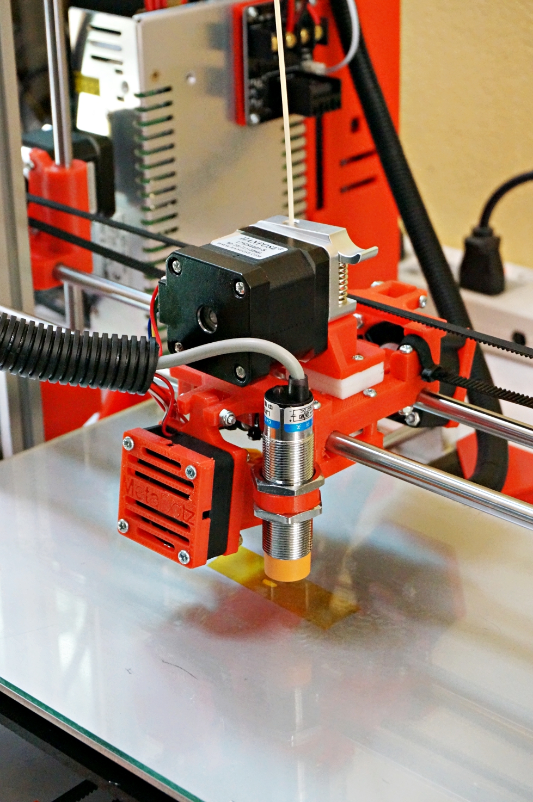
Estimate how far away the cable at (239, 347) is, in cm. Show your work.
Edges: (158, 359), (303, 370)
Actual span ≈ 5.1 cm
Span in pixels = sqrt((303 - 158)^2 + (370 - 359)^2) = 145 px
Focal length ≈ 1670 px
Distance from the camera = focal length * actual span / span in pixels = 1670 * 5.1 / 145 = 58.7 cm
